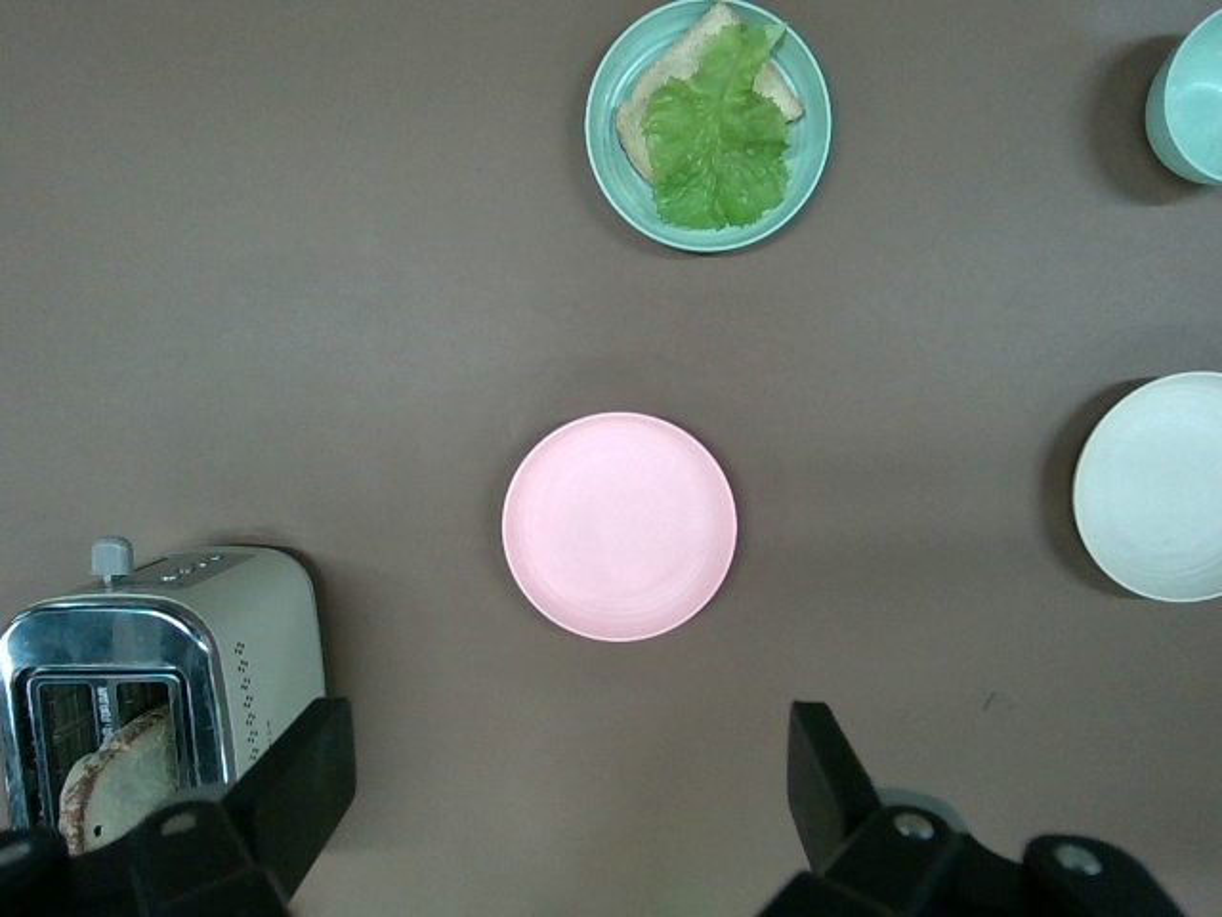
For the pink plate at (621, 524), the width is 20.3 centimetres.
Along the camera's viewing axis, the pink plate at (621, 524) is 65.4 centimetres out.
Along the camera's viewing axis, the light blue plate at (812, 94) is 59.5 centimetres out.
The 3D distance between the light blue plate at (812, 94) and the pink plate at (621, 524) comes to 38.9 centimetres.
